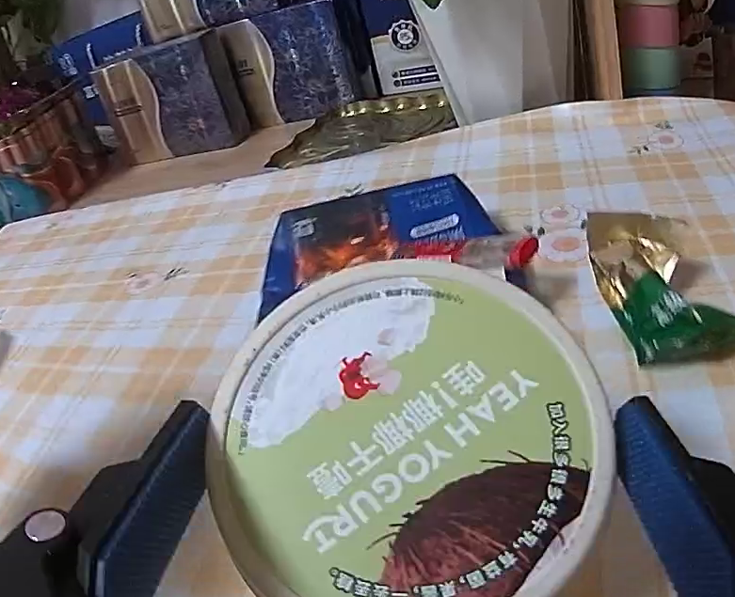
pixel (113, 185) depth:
0.790 metres
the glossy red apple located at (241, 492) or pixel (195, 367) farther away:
glossy red apple not found
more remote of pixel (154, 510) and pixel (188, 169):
pixel (188, 169)
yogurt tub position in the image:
(411, 461)
